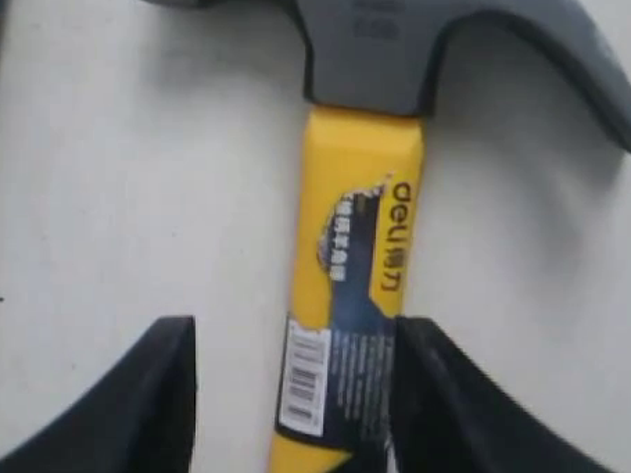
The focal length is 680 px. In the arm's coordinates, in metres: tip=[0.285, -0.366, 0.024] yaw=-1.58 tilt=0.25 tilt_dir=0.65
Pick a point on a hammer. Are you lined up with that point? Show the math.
Hammer: pixel (359, 222)
Spot straight below the gripper: (313, 330)
Offset right in the picture ≈ 0.009 m
Offset up in the picture ≈ 0.023 m
Picture right, in the arm's axes = (cos(yaw), sin(yaw)) = (cos(-1.58), sin(-1.58)) = (-0.009, -1.000)
Picture up, in the arm's axes = (-sin(yaw), cos(yaw)) = (1.000, -0.009)
Move = offset right * picture right + offset up * picture up = 0.009 * (-0.009, -1.000) + 0.023 * (1.000, -0.009) = (0.023, -0.009) m
Target = tip + move = (0.285, -0.366) + (0.023, -0.009) = (0.308, -0.375) m
Distance to move = sqrt(0.023^2 + (-0.009)^2) = 0.025 m
Lined up (within 0.02 m)? 0.025 >= 0.02, so no
